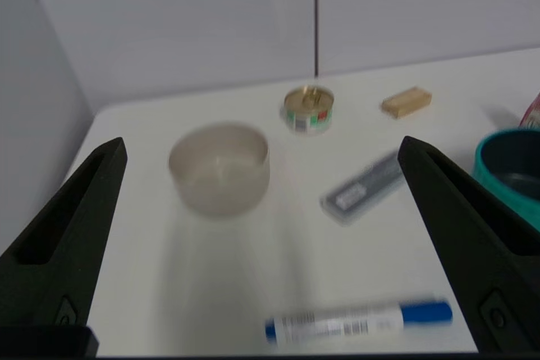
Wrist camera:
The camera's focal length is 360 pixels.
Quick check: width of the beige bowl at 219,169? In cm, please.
11.2 centimeters
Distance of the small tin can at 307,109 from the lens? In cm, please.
47.6 centimeters
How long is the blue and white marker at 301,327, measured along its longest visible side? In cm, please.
14.6 centimeters
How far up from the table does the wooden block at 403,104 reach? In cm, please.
1.6 centimeters
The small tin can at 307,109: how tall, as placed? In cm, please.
3.7 centimeters
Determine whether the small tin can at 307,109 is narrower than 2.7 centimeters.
no
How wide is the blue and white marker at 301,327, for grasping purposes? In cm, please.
2.2 centimeters
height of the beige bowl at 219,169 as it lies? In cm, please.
6.0 centimeters
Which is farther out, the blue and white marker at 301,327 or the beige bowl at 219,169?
the beige bowl
